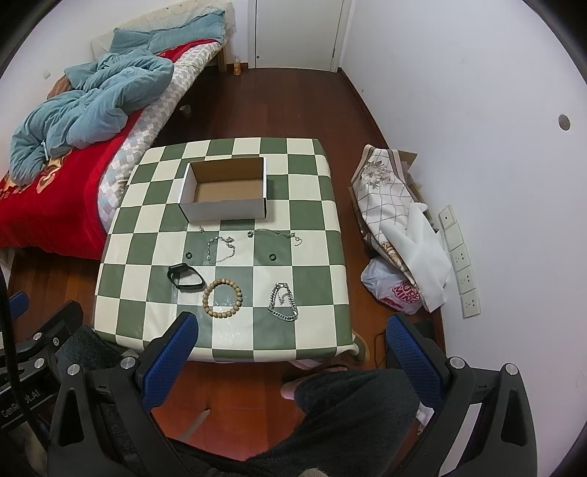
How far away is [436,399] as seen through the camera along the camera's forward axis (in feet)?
0.18

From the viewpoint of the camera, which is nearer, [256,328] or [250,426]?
[256,328]

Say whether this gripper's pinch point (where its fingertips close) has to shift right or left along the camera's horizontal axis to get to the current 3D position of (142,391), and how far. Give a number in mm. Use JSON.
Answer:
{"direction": "left", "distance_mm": 53}

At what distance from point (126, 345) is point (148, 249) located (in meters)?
0.22

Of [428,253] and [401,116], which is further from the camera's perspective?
[401,116]

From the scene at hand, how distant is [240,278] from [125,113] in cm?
77.6

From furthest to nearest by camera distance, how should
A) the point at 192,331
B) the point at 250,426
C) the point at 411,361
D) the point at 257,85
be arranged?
the point at 257,85
the point at 250,426
the point at 192,331
the point at 411,361

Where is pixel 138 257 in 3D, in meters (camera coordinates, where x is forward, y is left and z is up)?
(0.426, 0.346, -0.017)

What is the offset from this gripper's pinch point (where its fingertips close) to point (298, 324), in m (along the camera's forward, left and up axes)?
(0.273, -0.011, -0.102)

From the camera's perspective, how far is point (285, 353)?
0.38 m

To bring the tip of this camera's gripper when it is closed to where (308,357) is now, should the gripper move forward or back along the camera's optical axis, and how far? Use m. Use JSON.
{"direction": "forward", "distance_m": 0.254}

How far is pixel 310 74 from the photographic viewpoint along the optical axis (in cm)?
180.7

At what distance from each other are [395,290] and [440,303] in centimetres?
20.4

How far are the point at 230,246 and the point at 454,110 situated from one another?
0.97 m

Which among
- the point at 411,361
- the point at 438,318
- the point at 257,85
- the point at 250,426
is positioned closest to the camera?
the point at 411,361

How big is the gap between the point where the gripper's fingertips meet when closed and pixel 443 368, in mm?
88

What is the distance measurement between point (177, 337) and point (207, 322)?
1.107 feet

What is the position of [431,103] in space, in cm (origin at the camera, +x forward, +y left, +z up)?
(73.0, -64.1, 67.3)

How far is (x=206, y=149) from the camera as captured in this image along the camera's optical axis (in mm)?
576

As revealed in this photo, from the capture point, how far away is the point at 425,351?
0.07 m

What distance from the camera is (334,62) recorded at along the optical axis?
1763 mm

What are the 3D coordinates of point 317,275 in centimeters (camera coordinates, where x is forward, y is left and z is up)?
(44.6, -5.1, -5.1)

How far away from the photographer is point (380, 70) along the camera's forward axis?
1.10m

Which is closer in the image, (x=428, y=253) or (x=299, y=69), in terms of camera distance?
(x=428, y=253)

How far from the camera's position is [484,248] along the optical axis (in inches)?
22.38

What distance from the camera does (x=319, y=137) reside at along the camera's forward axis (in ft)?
4.31

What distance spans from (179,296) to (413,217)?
77.8 centimetres
